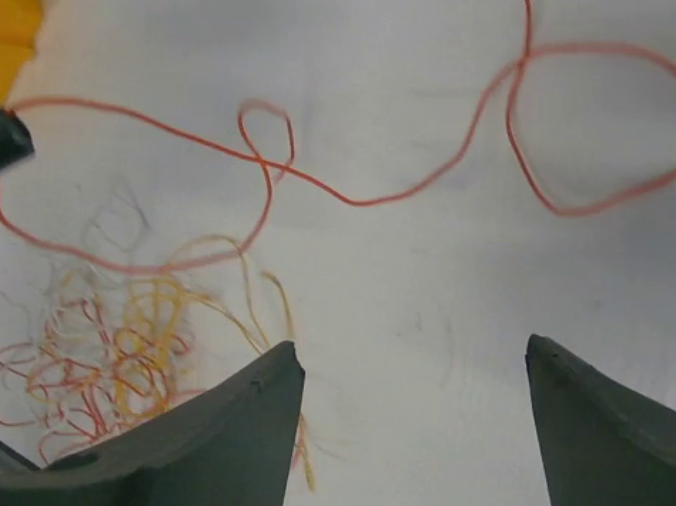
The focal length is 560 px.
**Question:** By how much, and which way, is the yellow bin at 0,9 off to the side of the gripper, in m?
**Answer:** left 0.281 metres

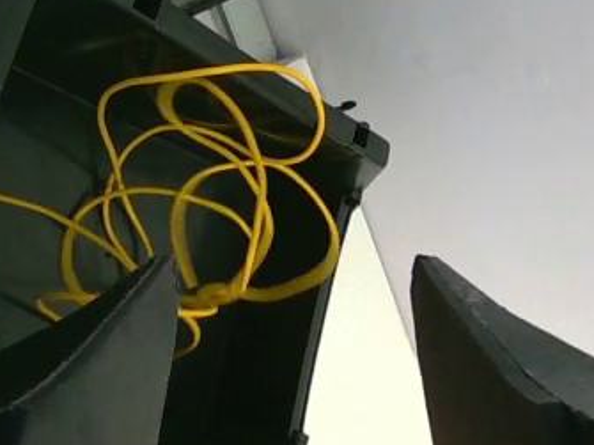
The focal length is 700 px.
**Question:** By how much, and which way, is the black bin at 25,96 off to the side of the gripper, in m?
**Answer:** left 0.088 metres

